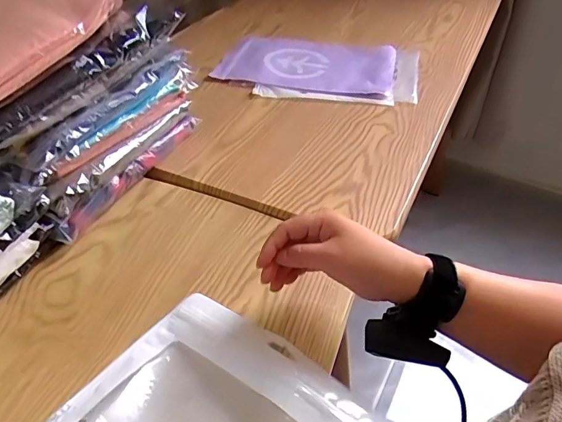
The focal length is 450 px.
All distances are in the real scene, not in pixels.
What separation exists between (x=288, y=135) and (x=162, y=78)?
204 millimetres

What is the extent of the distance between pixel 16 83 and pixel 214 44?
73.7 cm

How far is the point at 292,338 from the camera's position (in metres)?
0.431

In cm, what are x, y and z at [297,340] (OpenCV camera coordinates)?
(1.6, 12.3, 43.0)

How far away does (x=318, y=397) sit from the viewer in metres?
0.363

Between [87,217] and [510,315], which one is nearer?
[510,315]

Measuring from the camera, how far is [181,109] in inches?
25.56

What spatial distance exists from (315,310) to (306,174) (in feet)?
0.698

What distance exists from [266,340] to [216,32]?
89.2 cm

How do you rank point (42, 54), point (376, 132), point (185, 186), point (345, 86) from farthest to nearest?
1. point (345, 86)
2. point (376, 132)
3. point (185, 186)
4. point (42, 54)

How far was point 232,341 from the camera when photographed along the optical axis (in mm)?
404

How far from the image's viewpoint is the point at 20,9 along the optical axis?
0.452 meters

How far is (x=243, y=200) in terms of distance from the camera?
56.6 cm

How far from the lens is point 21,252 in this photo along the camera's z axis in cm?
46.5

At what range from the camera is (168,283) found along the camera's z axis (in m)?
0.475

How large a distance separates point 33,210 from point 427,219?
1557mm

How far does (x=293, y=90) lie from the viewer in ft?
2.549

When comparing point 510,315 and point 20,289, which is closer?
point 510,315

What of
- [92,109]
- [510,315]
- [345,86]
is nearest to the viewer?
[510,315]

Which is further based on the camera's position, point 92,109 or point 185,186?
point 185,186

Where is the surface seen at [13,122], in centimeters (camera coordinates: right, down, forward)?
(-25.0, -8.3, 41.6)

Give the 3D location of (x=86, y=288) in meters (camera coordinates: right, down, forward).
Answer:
(-0.202, 0.081, 0.464)

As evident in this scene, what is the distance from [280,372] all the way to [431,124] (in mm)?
510
